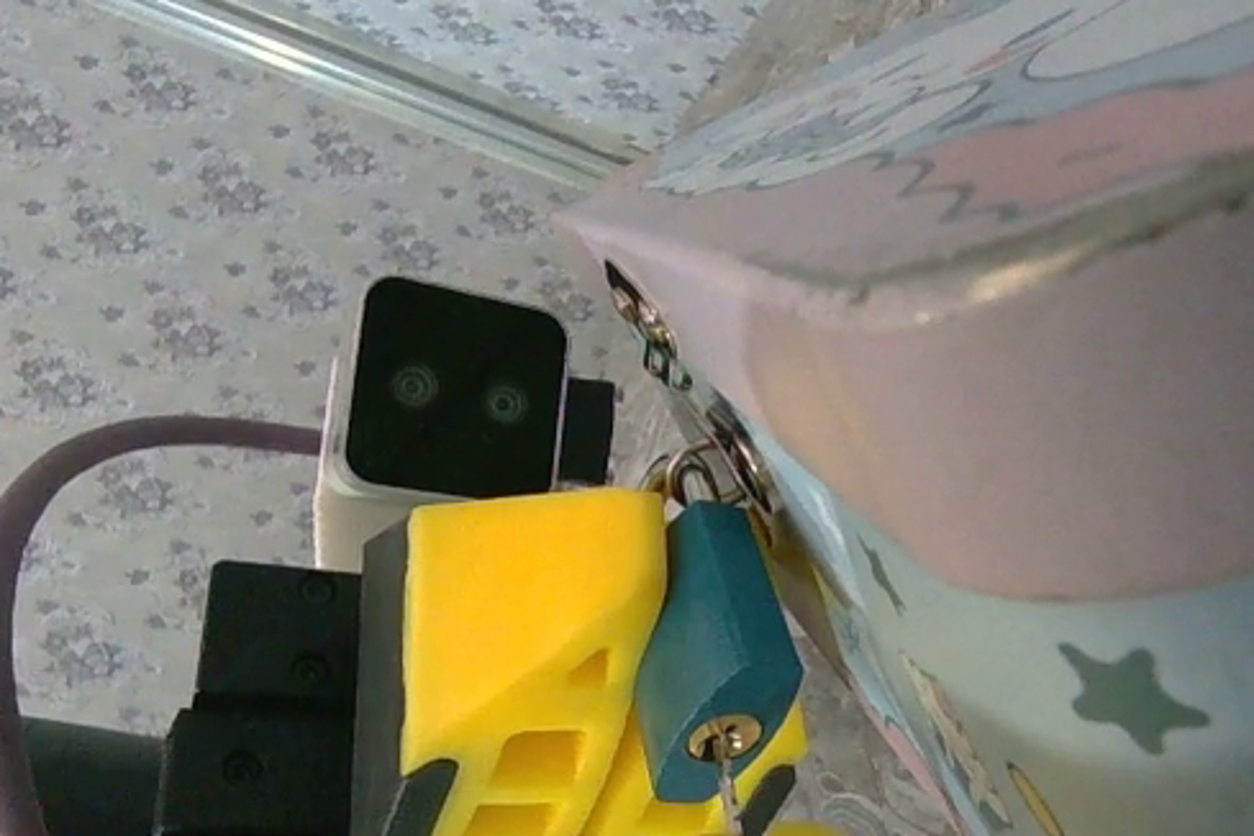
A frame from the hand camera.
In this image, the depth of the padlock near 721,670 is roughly 11 centimetres.
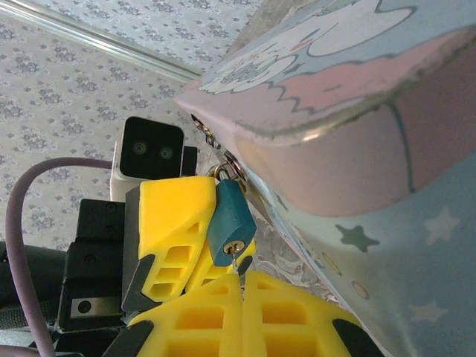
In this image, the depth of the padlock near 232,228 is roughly 10 centimetres.
